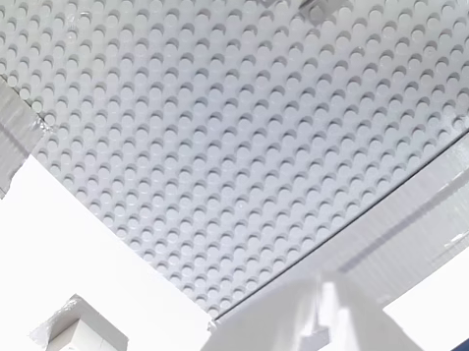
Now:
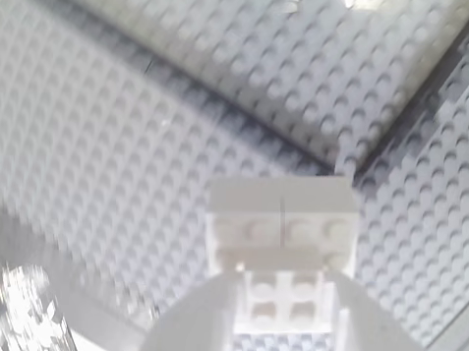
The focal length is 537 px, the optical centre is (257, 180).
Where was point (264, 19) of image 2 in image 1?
out of view
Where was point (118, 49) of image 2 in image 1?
out of view
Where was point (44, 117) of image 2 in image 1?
out of view
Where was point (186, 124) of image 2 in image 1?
out of view
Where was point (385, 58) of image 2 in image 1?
out of view
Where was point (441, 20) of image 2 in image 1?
out of view
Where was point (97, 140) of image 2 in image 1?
out of view
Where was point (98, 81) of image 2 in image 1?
out of view
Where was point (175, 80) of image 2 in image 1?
out of view
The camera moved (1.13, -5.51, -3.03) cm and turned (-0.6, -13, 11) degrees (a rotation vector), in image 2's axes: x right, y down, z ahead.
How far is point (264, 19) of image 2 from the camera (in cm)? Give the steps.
In image 1: out of view, so can't triangulate
Depth by eye ≈ 13.7 cm
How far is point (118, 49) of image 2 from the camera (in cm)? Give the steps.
In image 1: out of view, so can't triangulate
Depth by eye ≈ 14.8 cm
